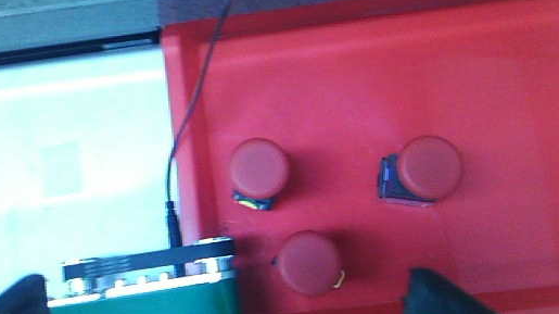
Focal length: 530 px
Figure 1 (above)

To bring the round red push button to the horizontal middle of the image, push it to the left.
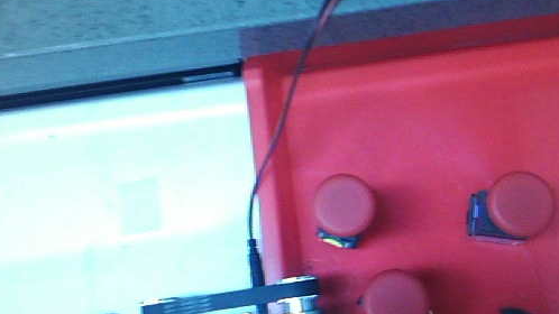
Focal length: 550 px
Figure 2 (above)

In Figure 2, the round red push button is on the right.
